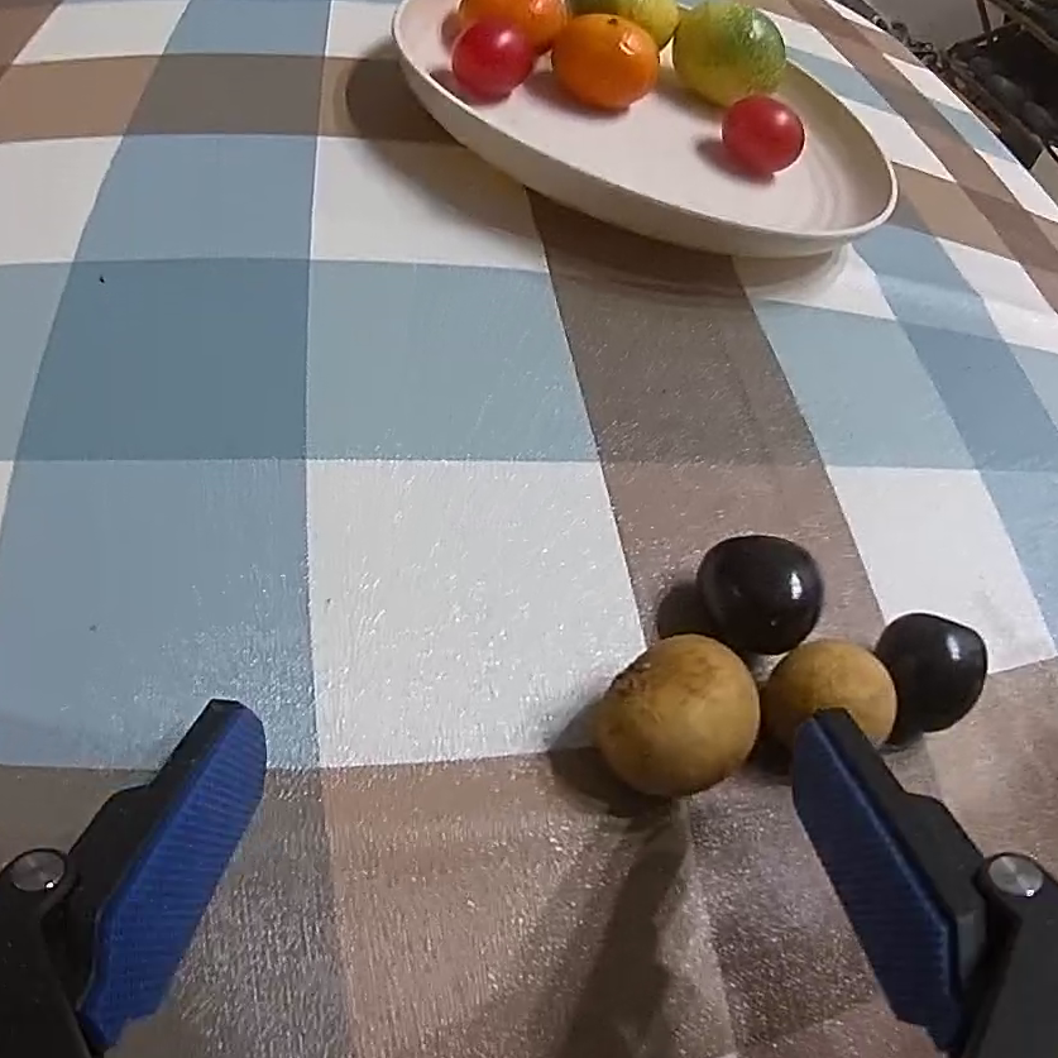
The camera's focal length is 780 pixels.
**width of the larger yellow-brown fruit at (678,722)?**
Approximately 29 millimetres.

**Compare the plate at (650,168) with the larger yellow-brown fruit at (678,722): which one is closer to the camera?**
the larger yellow-brown fruit

**What's the distance to the smaller yellow-brown fruit at (818,676) from the camera position?**
Approximately 139 millimetres.

